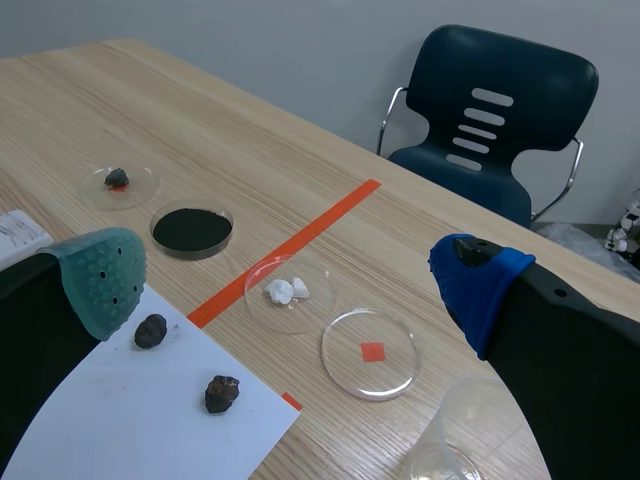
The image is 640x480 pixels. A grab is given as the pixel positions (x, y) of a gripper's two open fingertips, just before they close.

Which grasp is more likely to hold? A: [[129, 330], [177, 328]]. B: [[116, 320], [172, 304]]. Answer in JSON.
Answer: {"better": "A", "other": "misses"}

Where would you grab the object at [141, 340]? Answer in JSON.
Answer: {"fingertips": [[122, 345], [180, 325]]}

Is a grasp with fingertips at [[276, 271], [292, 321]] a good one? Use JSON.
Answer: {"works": true}

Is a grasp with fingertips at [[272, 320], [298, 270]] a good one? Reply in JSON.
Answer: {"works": true}

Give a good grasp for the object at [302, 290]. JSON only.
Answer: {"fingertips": [[276, 276], [299, 310]]}

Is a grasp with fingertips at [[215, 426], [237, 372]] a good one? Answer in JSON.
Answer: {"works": true}

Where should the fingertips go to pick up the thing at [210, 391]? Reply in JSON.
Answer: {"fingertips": [[193, 396], [251, 399]]}

